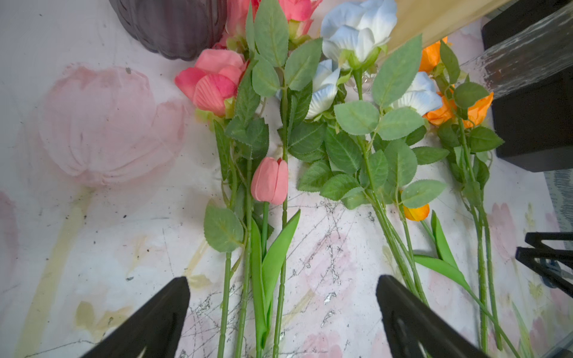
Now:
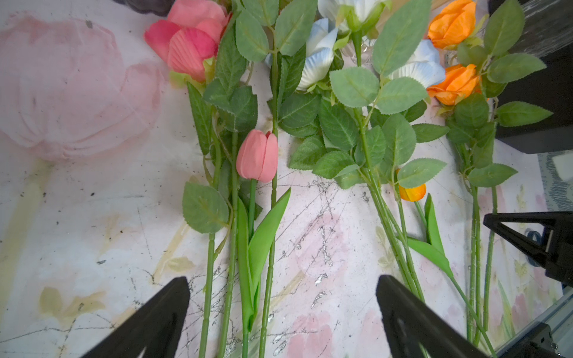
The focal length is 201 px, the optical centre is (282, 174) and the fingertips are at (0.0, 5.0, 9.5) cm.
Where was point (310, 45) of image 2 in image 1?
[316, 81]
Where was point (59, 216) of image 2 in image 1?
[96, 236]
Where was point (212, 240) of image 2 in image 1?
[229, 259]
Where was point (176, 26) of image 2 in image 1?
[202, 72]
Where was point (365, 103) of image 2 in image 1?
[367, 131]
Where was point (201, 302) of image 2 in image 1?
[217, 319]
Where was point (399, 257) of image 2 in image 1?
[406, 277]
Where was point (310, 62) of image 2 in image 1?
[316, 97]
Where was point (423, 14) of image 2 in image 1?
[415, 55]
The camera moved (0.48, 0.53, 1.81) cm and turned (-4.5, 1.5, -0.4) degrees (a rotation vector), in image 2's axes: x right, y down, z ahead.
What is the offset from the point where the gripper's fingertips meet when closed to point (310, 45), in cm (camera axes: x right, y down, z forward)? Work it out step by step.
Same point in image 1: (316, 81)
Lens distortion: small
Corrected for the turn = (316, 81) rotated by (4.5, -1.5, 0.4) degrees = (313, 62)
Shift in y = 62 − 45 = 17 px
Pixels from centre = 62 − 174 = -112 px
Depth = (focal length × move down − pixels from centre × move ahead) / shift = (201 × 0.53 − (-112) × 1.81) / 17 = (106.53 − (-202.72)) / 17 = 309.25 / 17 = 18.2 cm
Right of the camera ≈ 2.5 cm
Down from the camera ≈ -11.0 cm
From the fingertips = (right, down, depth) − fingertips = (2.5, -11.0, 18.2) − (0.0, 5.0, 9.5) = (2.5, -16.0, 8.7) cm
Would the fingertips close on that exact spot? no
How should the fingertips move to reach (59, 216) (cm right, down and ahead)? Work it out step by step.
Same point in image 1: (96, 236)
Lens distortion: small
Corrected for the turn = (96, 236) rotated by (4.5, -1.5, 0.4) degrees = (90, 219)
Shift in x = 90 − 59 = 31 px
Pixels from centre = 90 − 282 = -192 px
Depth = (focal length × move right − pixels from centre × move ahead) / shift = (201 × 0.48 − (-192) × 1.81) / 31 = (96.48 − (-347.52)) / 31 = 444 / 31 = 14.3 cm
Right of the camera ≈ -15.9 cm
Down from the camera ≈ 2.8 cm
From the fingertips = (right, down, depth) − fingertips = (-15.9, 2.8, 14.3) − (0.0, 5.0, 9.5) = (-15.9, -2.2, 4.8) cm
Would the fingertips close on that exact spot? no
